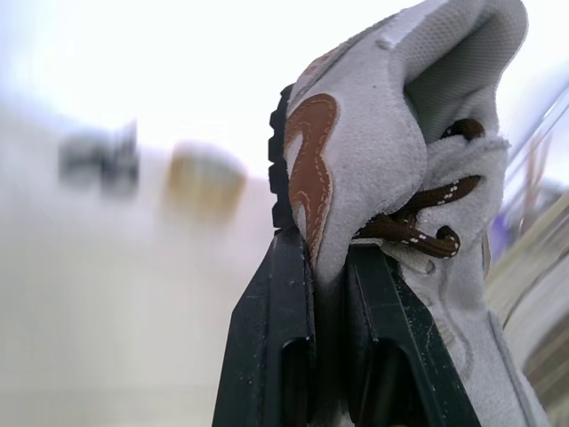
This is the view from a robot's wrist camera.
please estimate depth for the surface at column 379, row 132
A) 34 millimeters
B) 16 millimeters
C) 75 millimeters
C
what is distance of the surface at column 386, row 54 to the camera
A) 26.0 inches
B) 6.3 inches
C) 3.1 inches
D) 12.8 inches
C
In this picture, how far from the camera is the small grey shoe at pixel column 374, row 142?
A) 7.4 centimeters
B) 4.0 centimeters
A
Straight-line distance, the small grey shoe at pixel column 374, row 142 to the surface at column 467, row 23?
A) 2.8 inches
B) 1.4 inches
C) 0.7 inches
B
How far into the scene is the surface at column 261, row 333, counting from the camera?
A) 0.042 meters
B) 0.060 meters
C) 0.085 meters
B
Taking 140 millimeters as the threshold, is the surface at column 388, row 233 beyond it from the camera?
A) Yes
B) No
B
